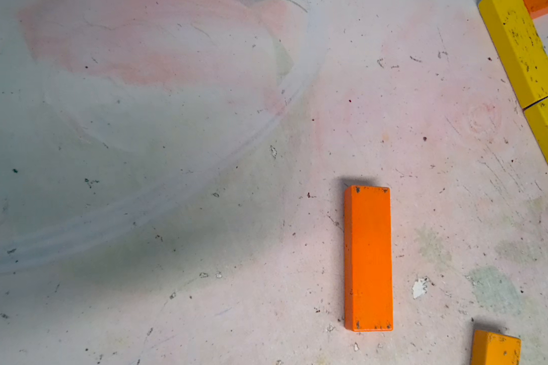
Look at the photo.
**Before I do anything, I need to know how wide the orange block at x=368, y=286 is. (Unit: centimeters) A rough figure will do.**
about 3 cm

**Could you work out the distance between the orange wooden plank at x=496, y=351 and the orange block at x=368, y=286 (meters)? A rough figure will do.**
about 0.10 m

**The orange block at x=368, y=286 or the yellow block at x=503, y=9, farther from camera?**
the yellow block

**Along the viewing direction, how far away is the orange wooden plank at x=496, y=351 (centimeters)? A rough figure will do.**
about 23 cm

